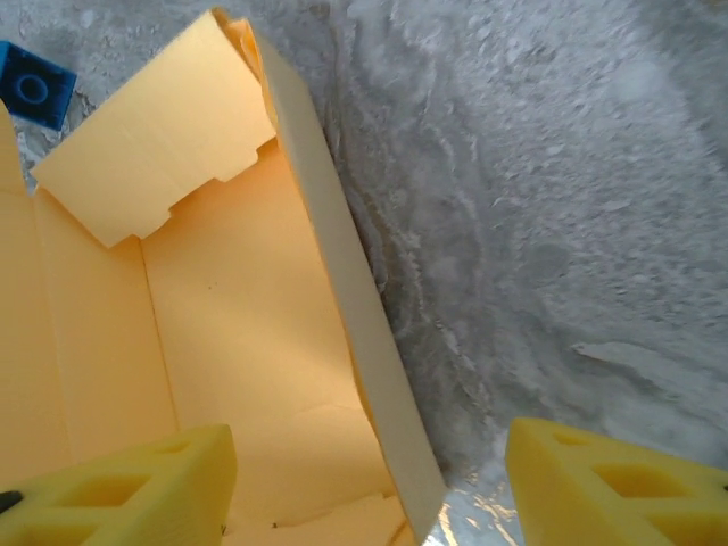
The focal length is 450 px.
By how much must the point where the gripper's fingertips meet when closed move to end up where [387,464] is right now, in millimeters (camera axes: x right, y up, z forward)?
(4, -6, 3)

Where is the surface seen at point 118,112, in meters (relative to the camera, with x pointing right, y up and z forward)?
(-0.082, 0.054, 0.146)

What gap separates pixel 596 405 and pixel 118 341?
164mm

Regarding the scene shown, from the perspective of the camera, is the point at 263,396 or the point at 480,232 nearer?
the point at 480,232

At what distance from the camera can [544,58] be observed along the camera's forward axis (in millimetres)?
131

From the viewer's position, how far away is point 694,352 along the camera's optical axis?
108 millimetres

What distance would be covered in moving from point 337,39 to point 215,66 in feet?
0.170

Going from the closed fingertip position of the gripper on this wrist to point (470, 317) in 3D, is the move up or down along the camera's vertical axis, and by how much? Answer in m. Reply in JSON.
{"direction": "up", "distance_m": 0.022}

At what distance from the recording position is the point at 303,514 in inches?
5.80

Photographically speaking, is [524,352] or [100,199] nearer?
[524,352]

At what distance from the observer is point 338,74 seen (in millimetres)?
162

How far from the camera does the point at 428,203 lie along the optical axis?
0.466 ft

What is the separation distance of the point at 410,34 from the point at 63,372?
0.533 feet

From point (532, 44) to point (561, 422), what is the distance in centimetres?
11.0

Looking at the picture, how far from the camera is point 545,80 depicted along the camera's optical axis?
13.0 centimetres

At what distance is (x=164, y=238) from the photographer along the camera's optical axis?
189mm

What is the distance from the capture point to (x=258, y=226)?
168 millimetres

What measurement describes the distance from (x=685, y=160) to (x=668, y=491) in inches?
3.38

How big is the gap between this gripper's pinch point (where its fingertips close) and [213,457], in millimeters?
31

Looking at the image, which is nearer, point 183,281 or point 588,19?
point 588,19

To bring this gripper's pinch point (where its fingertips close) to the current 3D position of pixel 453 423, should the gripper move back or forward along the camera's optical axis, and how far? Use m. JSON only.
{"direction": "forward", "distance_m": 0.038}

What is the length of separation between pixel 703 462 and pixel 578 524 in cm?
6.5

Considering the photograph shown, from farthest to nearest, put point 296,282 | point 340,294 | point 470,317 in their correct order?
point 296,282
point 470,317
point 340,294

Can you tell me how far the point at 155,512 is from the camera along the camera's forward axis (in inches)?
2.44

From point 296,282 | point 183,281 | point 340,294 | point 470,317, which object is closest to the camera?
point 340,294

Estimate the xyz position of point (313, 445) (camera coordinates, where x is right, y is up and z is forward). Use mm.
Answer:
(-17, -58, 149)

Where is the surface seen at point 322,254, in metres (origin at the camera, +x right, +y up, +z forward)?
(-0.011, 0.005, 0.111)
